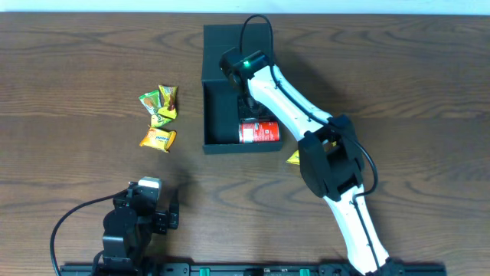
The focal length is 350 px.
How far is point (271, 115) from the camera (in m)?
0.827
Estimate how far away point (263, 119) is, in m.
0.849
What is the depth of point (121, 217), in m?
0.609
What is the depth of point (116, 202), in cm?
73.4
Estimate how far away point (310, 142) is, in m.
0.540
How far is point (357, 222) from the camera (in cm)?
62.1
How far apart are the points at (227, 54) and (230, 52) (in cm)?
0.8
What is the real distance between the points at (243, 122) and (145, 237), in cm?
34.5
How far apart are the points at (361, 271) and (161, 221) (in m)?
0.408
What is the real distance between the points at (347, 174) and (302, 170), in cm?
7.4
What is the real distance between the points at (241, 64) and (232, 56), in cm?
9.1
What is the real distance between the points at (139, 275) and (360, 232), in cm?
40.0
